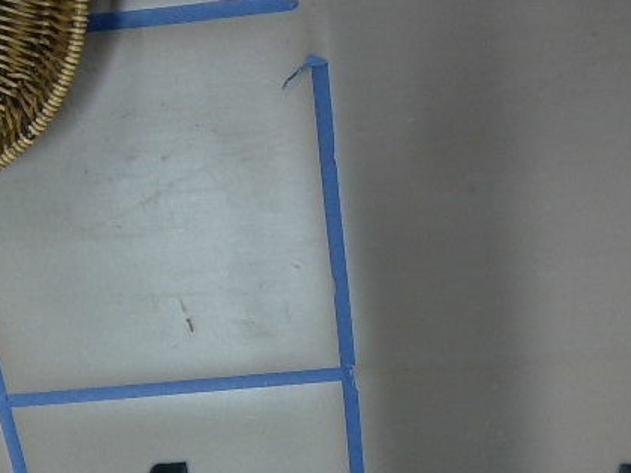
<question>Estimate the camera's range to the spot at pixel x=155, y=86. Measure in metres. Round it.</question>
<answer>0.42 metres.</answer>
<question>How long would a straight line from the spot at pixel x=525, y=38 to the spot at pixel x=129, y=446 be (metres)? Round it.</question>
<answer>Straight line: 0.37 metres.</answer>
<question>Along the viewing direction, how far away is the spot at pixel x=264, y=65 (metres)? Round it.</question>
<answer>Roughly 0.41 metres from the viewpoint.</answer>
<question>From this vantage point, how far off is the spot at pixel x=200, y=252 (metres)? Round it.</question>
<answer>The camera is 0.45 metres from the spot at pixel x=200, y=252.</answer>
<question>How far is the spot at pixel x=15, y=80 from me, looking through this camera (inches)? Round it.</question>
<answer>Approximately 16 inches.</answer>
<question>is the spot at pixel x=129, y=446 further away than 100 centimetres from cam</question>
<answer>No.</answer>
